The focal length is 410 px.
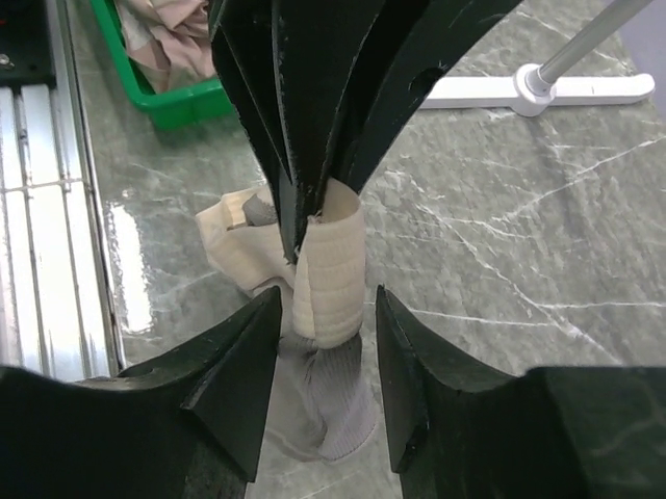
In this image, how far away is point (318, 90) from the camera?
0.091 meters

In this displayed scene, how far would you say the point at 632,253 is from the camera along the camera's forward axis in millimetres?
483

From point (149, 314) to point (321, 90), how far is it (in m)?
0.320

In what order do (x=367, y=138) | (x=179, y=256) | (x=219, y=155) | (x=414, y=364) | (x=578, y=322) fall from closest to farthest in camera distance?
(x=414, y=364) → (x=367, y=138) → (x=179, y=256) → (x=219, y=155) → (x=578, y=322)

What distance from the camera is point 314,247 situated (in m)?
0.105

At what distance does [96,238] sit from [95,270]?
29 millimetres

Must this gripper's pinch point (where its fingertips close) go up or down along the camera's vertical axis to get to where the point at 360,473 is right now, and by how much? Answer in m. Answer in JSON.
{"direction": "down", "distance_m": 0.178}

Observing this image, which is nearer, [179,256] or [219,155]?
[179,256]

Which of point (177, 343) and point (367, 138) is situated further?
point (177, 343)

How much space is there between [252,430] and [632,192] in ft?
1.882

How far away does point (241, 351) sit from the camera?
0.094m

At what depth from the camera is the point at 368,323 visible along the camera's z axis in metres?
0.390

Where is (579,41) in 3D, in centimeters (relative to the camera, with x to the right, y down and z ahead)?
(24.6, -21.3, 41.7)

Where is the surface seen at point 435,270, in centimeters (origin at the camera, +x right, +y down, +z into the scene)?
(9.7, 2.4, 42.0)

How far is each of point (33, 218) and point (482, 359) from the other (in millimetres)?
433

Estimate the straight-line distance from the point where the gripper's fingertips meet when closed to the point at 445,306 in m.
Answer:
0.288

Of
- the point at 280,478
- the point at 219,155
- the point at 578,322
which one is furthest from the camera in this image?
the point at 578,322

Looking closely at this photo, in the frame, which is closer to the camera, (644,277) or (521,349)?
(521,349)

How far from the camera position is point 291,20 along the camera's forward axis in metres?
0.073

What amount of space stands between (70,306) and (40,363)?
0.159 ft

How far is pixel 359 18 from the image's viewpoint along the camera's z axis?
0.250ft

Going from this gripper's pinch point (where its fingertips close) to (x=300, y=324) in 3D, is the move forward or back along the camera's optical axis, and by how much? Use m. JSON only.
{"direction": "back", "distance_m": 0.034}

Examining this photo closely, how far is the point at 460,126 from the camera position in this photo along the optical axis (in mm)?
479

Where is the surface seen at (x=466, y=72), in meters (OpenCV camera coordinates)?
(0.156, -0.217, 0.504)

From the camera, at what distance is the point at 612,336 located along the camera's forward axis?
44.5 centimetres

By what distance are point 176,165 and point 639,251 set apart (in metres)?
0.533

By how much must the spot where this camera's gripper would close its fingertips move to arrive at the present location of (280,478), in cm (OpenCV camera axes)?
(-4.5, 17.4, 18.8)
